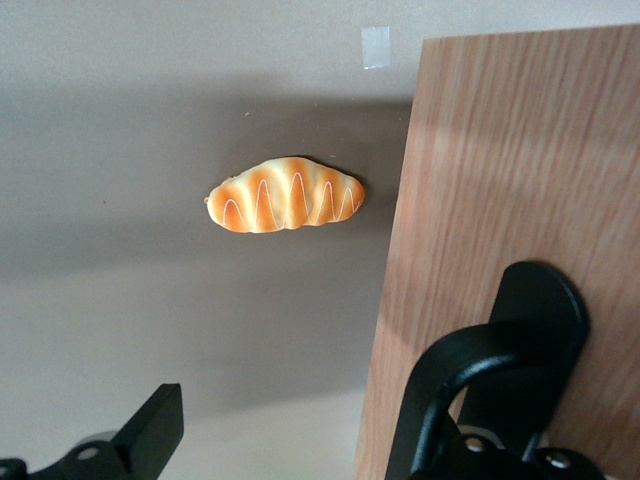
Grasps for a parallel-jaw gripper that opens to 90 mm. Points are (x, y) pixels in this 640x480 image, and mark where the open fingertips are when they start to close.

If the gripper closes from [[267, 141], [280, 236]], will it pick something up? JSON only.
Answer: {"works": true}

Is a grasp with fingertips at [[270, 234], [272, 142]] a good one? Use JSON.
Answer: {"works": true}

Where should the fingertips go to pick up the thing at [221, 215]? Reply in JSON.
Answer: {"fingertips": [[286, 143], [289, 231]]}

